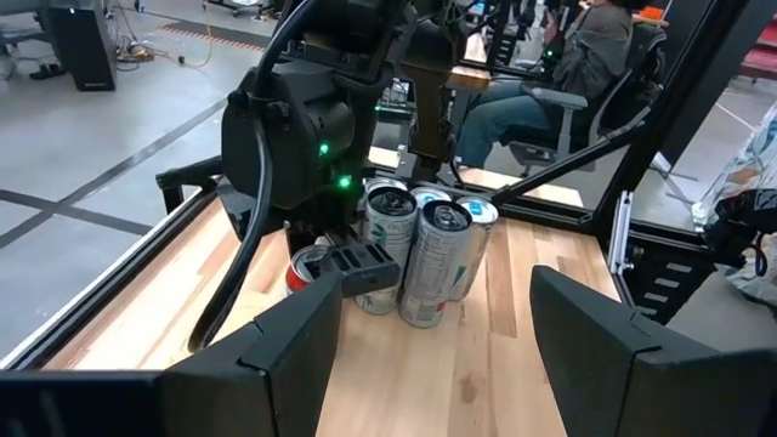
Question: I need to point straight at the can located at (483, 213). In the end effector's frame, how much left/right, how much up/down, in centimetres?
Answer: 10 centimetres right, then 10 centimetres down.

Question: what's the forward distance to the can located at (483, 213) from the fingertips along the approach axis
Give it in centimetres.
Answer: Roughly 35 centimetres.

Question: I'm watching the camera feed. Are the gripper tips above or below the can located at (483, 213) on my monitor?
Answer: Below.

